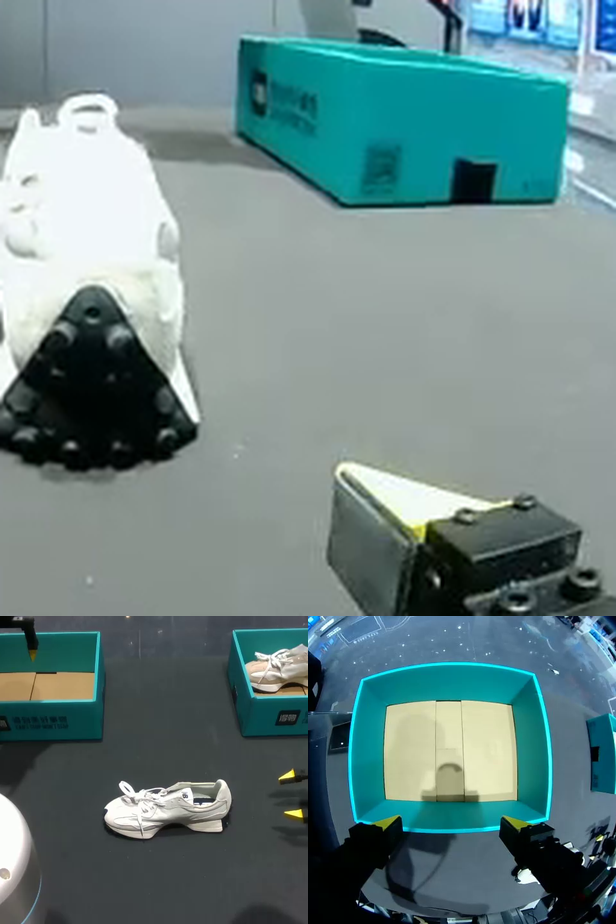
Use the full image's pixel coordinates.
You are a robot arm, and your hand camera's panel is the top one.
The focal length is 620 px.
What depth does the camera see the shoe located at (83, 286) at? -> 8.3 in
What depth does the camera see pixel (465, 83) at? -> 22.9 in
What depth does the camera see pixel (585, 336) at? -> 15.6 in
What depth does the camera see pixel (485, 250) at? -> 20.7 in
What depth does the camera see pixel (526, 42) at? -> 263.8 in
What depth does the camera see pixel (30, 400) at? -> 8.7 in
